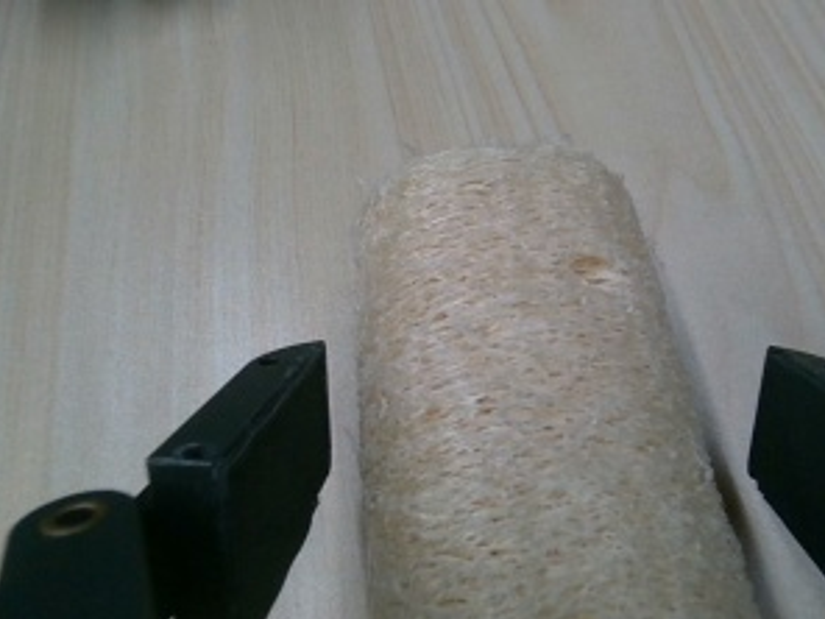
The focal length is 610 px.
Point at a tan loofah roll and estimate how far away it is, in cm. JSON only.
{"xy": [553, 550], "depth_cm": 6.6}
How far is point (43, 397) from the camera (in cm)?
12.8
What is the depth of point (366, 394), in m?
0.09
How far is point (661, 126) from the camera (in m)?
0.15
